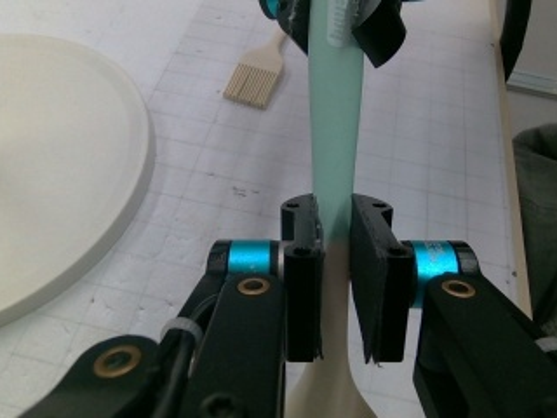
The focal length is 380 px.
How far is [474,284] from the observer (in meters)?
0.067

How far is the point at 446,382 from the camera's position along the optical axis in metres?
0.067

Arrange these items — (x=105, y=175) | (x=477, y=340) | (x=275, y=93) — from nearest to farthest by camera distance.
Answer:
(x=477, y=340)
(x=105, y=175)
(x=275, y=93)

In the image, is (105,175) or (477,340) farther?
(105,175)

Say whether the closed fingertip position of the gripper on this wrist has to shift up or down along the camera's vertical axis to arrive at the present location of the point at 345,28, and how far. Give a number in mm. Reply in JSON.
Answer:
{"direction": "up", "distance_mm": 57}

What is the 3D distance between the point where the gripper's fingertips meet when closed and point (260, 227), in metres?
0.104

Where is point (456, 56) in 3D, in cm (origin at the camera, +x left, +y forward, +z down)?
(-14.0, 28.8, -11.9)

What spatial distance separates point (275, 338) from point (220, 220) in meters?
0.162

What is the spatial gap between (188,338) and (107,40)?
293mm

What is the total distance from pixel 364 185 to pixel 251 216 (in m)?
0.071

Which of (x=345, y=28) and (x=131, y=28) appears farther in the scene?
(x=131, y=28)

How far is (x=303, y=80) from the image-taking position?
0.888 feet

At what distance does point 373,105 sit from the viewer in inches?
10.25

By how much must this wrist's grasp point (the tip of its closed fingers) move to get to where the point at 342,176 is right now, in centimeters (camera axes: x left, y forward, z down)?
(-0.1, -1.9, -1.5)

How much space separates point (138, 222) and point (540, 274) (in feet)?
1.031

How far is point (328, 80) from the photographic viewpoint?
10.1 cm

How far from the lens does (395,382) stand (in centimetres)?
17.5

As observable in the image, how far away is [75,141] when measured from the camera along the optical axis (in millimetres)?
228

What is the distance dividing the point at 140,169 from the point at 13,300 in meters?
0.088

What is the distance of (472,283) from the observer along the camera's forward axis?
67 millimetres

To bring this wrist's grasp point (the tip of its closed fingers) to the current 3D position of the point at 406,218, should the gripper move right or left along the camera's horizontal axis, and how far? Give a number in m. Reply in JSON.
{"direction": "right", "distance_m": 0.060}

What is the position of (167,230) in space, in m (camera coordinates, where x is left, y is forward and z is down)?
(0.061, 0.212, 0.012)

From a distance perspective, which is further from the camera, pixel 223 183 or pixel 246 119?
pixel 246 119

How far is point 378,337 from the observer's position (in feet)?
0.242

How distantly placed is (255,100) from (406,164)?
0.109 metres

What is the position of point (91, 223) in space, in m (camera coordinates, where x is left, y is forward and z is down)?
(0.097, 0.202, 0.008)

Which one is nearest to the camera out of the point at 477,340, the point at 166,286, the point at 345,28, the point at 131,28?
the point at 477,340
